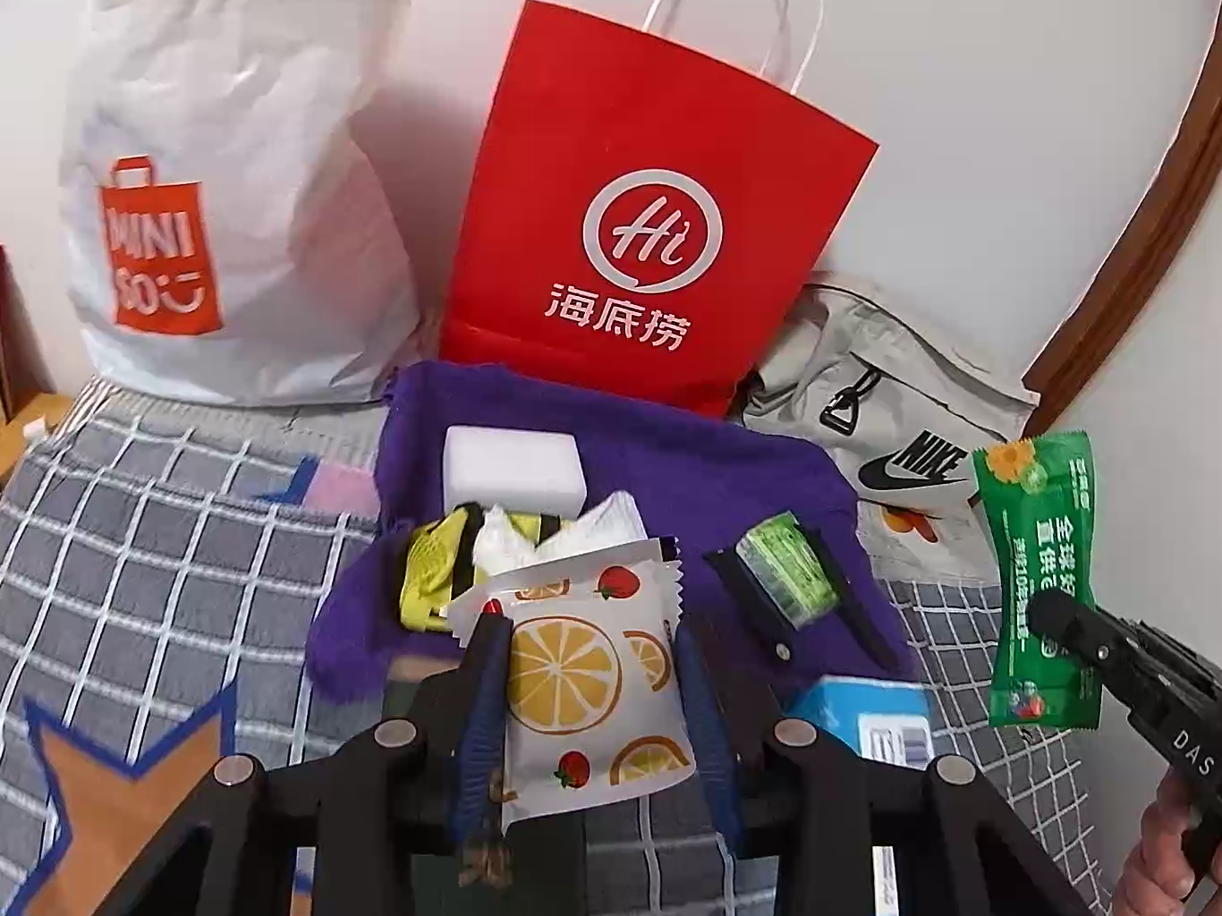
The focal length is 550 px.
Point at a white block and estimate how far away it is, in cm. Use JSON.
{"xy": [523, 471], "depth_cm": 31.0}
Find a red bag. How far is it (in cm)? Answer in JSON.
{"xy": [653, 201], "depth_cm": 29.0}
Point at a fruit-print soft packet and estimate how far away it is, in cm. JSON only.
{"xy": [593, 698], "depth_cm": 11.0}
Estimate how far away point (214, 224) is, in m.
0.186
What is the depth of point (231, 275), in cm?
21.0
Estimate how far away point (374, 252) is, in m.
0.280
